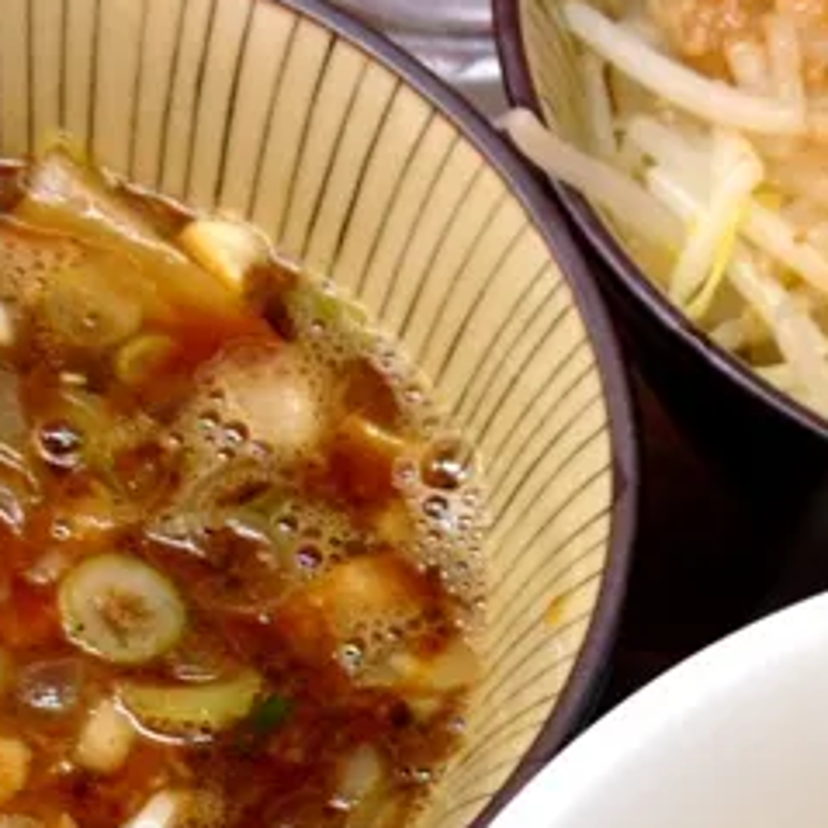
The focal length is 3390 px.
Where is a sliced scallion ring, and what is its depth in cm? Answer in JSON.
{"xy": [119, 611], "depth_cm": 45.6}
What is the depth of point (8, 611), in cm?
45.5
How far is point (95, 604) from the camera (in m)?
0.456
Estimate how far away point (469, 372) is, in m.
0.474
